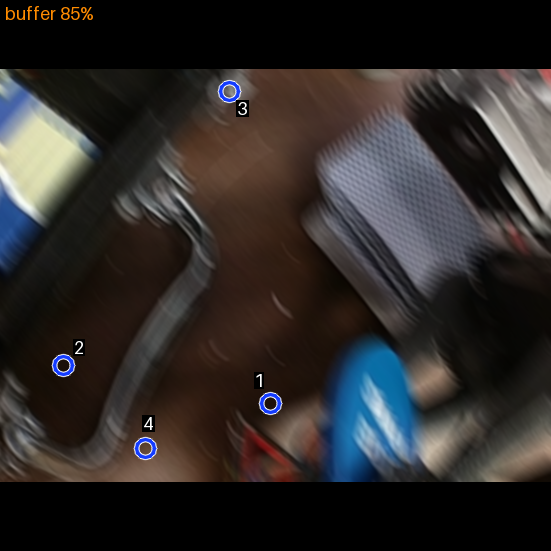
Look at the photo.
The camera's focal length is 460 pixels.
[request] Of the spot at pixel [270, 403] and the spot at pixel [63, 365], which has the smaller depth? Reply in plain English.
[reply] The closer one is the spot at pixel [63, 365].
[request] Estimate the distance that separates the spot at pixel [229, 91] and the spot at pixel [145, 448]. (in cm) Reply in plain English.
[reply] Somewhere around 13.9 cm.
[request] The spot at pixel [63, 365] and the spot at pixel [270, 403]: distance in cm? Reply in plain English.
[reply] Somewhere around 8.2 cm.
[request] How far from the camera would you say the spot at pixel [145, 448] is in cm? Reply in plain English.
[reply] Estimated at 15.7 cm.
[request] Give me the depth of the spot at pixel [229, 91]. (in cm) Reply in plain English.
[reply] Looks like 17.2 cm.
